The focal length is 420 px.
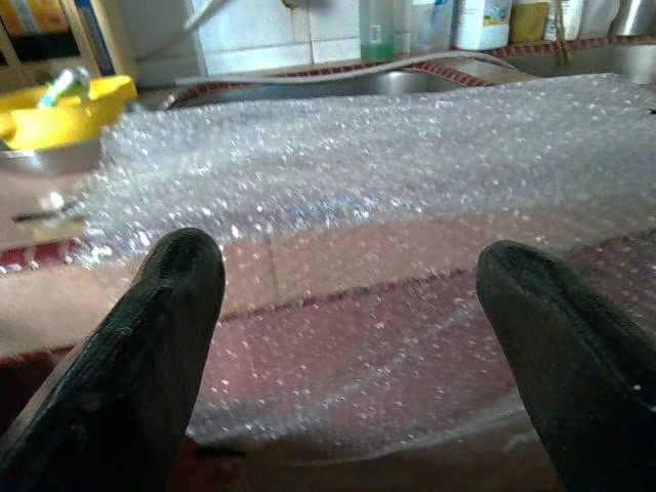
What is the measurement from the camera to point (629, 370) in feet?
0.19

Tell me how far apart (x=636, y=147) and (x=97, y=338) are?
35.4 cm

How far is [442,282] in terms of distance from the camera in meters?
0.32

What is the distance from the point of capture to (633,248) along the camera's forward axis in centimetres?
33.7

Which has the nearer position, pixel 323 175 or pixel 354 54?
pixel 323 175

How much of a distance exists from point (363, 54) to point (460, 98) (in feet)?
1.37

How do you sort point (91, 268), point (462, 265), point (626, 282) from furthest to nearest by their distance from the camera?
point (626, 282) > point (462, 265) > point (91, 268)

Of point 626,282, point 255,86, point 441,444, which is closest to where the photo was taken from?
point 626,282

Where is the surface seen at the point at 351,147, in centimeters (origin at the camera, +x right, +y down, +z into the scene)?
(1.5, -7.2, 30.1)

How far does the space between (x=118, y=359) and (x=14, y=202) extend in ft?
1.11

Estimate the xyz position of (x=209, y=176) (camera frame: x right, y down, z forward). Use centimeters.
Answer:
(-8.2, -4.8, 28.2)

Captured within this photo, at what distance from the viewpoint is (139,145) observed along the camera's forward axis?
0.33 metres

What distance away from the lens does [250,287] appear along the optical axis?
0.939 feet

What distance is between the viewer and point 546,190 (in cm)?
28.1

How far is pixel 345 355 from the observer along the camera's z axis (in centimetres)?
35.0

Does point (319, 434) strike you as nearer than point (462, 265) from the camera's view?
No

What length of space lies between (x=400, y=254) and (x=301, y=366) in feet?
0.44

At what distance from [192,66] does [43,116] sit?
1.372 ft

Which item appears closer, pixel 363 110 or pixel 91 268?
pixel 91 268

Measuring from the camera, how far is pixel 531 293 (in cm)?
7.9

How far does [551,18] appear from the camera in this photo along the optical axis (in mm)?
769

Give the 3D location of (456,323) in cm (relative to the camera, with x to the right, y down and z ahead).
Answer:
(10.7, 6.5, 35.1)

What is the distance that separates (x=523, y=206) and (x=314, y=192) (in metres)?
0.14
